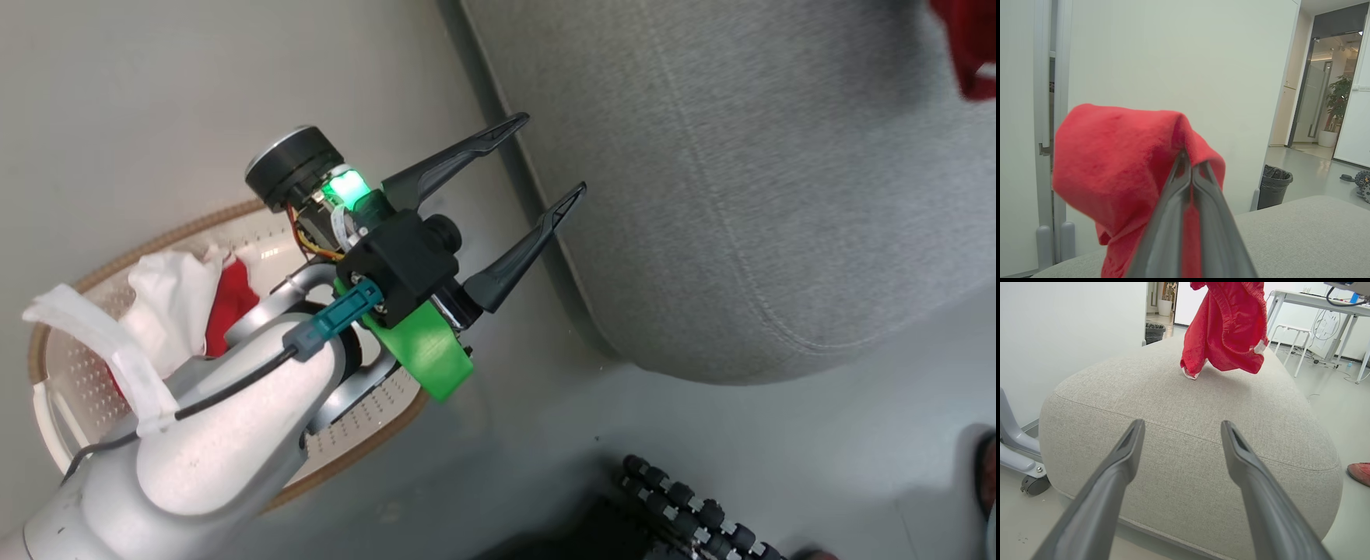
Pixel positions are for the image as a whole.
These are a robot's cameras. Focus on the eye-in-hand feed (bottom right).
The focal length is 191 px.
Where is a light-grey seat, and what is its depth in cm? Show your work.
Pixel: (1192, 398)
Endpoints: (1039, 421), (1344, 472)
Apparent span = √((1344 − 1039)² + (472 − 421)²) = 309 px
Physical span ≈ 50.5 cm
Depth = focal length × physical span ÷ apparent span = 191 × 50.5 ÷ 309 = 31.2 cm
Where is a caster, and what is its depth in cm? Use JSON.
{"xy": [1035, 486], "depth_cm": 48.9}
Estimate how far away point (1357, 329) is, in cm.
296.3
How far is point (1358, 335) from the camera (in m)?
2.993
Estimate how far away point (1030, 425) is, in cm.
63.6
